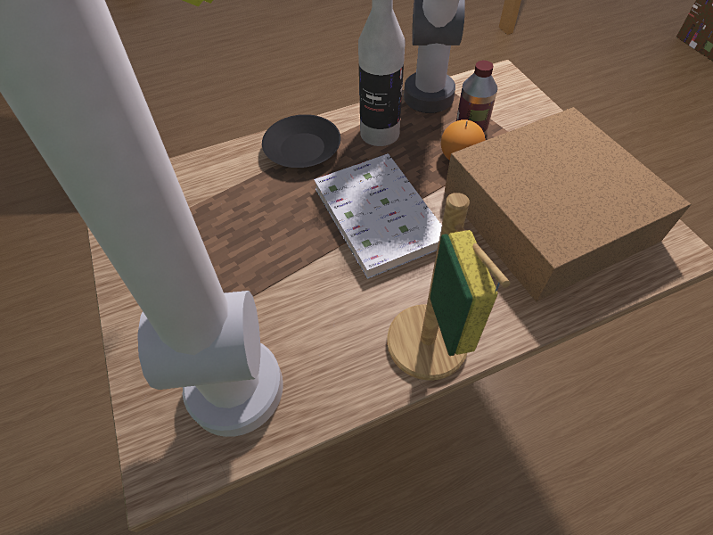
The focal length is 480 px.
depth of the box at (561, 201) - 70.8 cm
the bottle at (479, 95) observed depth - 83.4 cm
3D distance between the book at (379, 215) and the spot at pixel (627, 325) - 130.2 cm
the spot at pixel (181, 205) vs the spot at pixel (186, 354) nearer camera - The spot at pixel (181, 205)
depth gap the spot at pixel (627, 325) vs the plate at (301, 141) - 75.3 cm
camera depth of the book at (379, 215) - 78.1 cm
estimated depth of the spot at pixel (393, 320) - 68.8 cm
3D distance between the box at (561, 201) and the plate at (301, 141) - 48.0 cm
